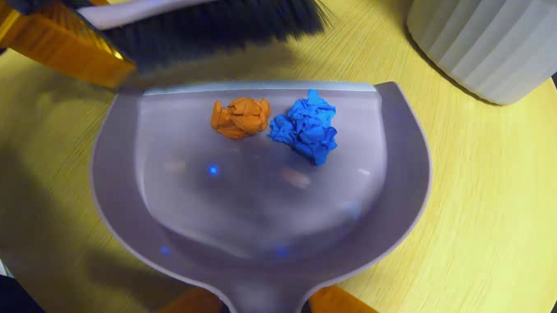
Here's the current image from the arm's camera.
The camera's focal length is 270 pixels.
required jaw opening for the orange paper ball @ (x=240, y=118): 38 mm
the blue paper ball @ (x=307, y=127) to the lilac dustpan @ (x=264, y=188) dist: 51 mm
